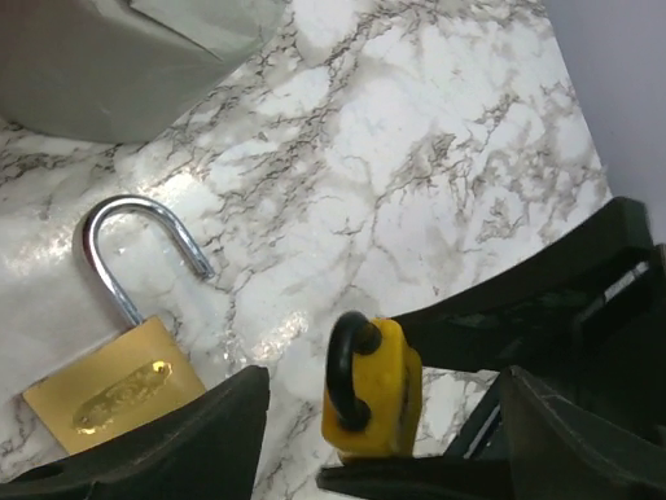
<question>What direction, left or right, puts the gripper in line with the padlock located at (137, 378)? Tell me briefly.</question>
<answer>From what I can see, left.</answer>
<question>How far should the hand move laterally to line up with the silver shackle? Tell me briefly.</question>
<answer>Maybe 13.7 centimetres left.</answer>
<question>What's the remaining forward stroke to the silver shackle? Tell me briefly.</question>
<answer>12.5 centimetres forward.</answer>
